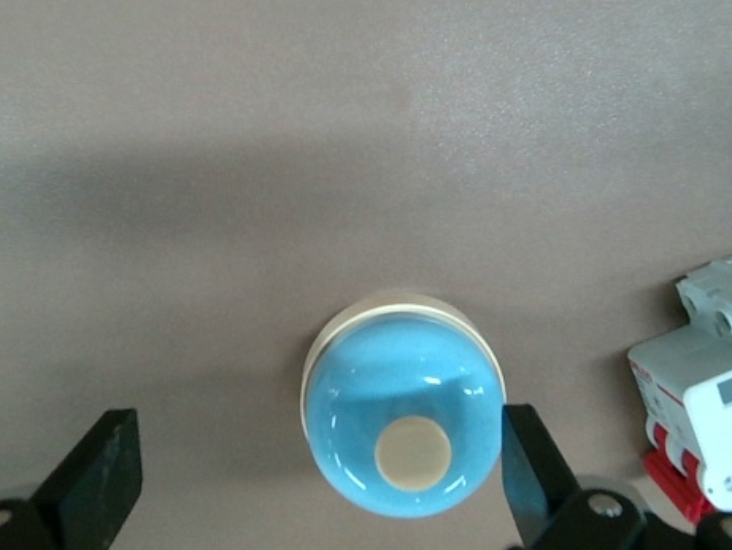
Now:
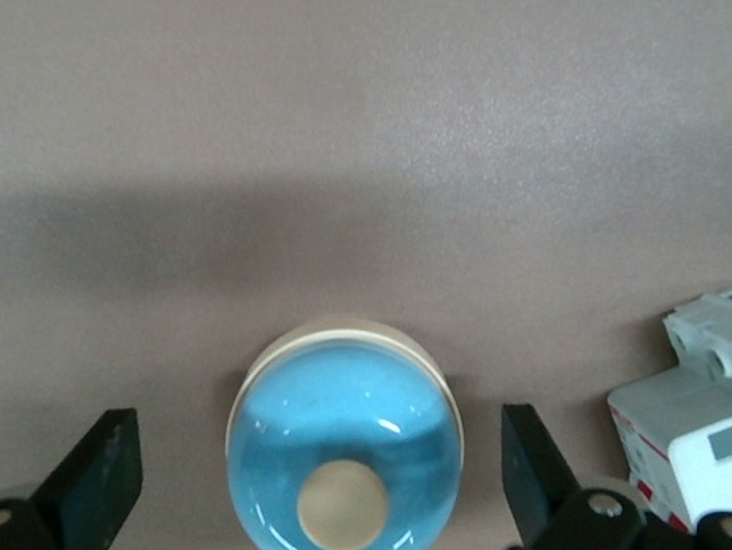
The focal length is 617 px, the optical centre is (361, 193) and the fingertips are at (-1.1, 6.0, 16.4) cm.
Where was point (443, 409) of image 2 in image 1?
[489, 368]
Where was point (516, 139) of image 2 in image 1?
[545, 128]
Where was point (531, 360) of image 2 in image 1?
[560, 323]
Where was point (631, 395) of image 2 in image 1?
[648, 350]
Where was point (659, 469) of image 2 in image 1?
[675, 413]
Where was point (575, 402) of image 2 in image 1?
[599, 358]
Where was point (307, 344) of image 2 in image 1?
[368, 318]
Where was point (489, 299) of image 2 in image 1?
[523, 271]
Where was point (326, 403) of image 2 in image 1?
[392, 369]
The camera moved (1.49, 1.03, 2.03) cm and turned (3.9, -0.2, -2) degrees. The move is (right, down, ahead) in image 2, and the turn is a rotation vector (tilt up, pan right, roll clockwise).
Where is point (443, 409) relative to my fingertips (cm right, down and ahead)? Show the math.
In image 1: (489, 368)
Lens distortion: small
With the camera's turn undone = (489, 368) rotated by (-3.9, 0.2, 2) degrees = (487, 419)
Parallax in x = 487 - 443 = 44 px
Pixels from centre = 487 - 361 = 126 px
Depth = (focal length * move right - pixels from centre * move ahead) / parallax = (617 * 1.49 - 126 * 2.03) / 44 = (919.33 - 255.78) / 44 = 663.55 / 44 = 15.1 cm
Right of the camera = (x - centre x) * depth / focal length = (443 - 361) * 15.1 / 617 = 2.0 cm
Down from the camera = (y - centre y) * depth / focal length = (409 - 193) * 15.1 / 617 = 5.3 cm
From the fingertips = (right, down, depth) - fingertips = (2.0, 5.3, 15.1) - (-1.1, 6.0, 16.4) = (3.1, -0.7, -1.3) cm
Is that point where the fingertips would close? maybe
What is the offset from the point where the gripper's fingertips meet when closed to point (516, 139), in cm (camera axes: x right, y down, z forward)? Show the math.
In image 1: (545, 128)
Lens distortion: small
With the camera's turn undone = (545, 128) rotated by (-3.9, 0.2, 2) degrees = (548, 177)
Parallax in y = 177 - 139 = 38 px
Pixels from centre = 177 - 193 = -16 px
Depth = (focal length * move down - pixels from centre * move ahead) / parallax = (617 * 1.03 - (-16) * 2.03) / 38 = (635.51 - (-32.48)) / 38 = 667.99 / 38 = 17.6 cm
Right of the camera = (x - centre x) * depth / focal length = (516 - 361) * 17.6 / 617 = 4.4 cm
Down from the camera = (y - centre y) * depth / focal length = (139 - 193) * 17.6 / 617 = -1.5 cm
From the fingertips = (right, down, depth) - fingertips = (4.4, -1.5, 17.6) - (-1.1, 6.0, 16.4) = (5.5, -7.5, 1.2) cm
Is that point where the fingertips would close? no
